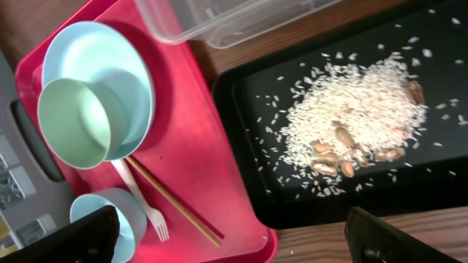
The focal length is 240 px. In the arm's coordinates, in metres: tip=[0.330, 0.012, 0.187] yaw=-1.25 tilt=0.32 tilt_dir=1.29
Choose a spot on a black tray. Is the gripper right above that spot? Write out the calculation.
Black tray: at (425, 191)
Where the gripper would land: (277, 121)
Offset right in the image ≈ 0.156 m
Offset up in the image ≈ -0.062 m
Image right, in the arm's axes = (cos(yaw), sin(yaw)) = (cos(-1.25), sin(-1.25)) = (0.315, -0.949)
Image up, in the arm's axes = (-sin(yaw), cos(yaw)) = (0.949, 0.315)
Move = offset right × image right + offset up × image up = 0.156 × (0.315, -0.949) + (-0.062) × (0.949, 0.315) = (-0.010, -0.168) m
Goal = tip + move = (0.330, 0.012) + (-0.010, -0.168) = (0.320, -0.156) m
Length of the move = √((-0.010)² + (-0.168)²) = 0.168 m
Lined up (within 0.02 m)? 0.168 ≥ 0.02, so no
